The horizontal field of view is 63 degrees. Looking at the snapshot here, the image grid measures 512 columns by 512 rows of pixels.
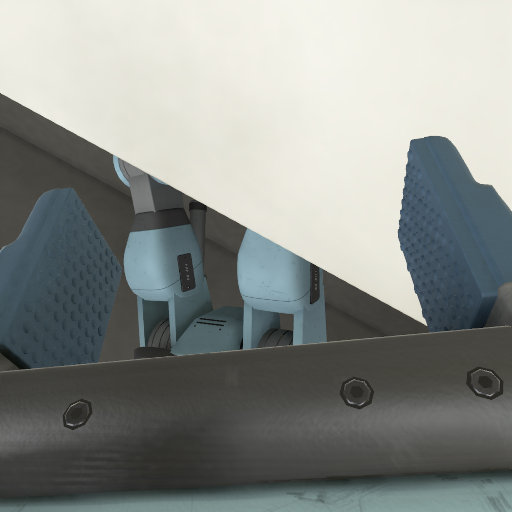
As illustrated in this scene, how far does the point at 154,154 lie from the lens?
1.097 feet

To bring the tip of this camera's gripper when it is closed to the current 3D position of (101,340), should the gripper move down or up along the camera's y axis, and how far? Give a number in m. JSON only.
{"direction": "down", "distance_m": 0.039}

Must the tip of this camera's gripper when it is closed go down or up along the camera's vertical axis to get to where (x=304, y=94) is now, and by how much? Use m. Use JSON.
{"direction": "up", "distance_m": 0.081}

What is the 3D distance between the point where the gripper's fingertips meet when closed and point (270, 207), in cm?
20.4

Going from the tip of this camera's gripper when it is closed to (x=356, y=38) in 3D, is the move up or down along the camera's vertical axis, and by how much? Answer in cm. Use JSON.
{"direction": "up", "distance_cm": 9.6}

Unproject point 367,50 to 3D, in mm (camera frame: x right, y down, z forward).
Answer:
(57, -104, 213)

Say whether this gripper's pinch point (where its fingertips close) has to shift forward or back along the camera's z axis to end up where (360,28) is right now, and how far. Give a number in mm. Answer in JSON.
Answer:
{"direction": "forward", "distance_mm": 76}

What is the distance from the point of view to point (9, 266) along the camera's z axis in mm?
101

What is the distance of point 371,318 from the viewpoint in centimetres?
197.3

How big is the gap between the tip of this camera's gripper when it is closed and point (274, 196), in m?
0.194

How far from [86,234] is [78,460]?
0.079 meters

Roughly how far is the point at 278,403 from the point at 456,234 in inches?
2.08

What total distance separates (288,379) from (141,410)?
0.023m

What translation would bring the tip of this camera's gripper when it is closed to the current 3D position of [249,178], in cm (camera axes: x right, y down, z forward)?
(-0.2, -4.5, 18.5)

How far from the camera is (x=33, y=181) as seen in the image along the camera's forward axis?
180.9cm

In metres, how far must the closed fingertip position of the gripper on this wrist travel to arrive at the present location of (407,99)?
0.145

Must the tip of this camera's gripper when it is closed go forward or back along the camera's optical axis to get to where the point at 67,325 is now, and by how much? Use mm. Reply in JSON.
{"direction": "back", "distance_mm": 20}

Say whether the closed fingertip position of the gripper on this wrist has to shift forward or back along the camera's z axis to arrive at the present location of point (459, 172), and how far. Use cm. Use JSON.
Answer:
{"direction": "back", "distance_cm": 3.2}

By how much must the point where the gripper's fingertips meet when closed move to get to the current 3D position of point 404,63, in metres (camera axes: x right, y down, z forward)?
(0.078, -0.084, 0.081)

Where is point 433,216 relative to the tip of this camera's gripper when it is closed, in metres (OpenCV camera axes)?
(0.045, 0.004, -0.032)
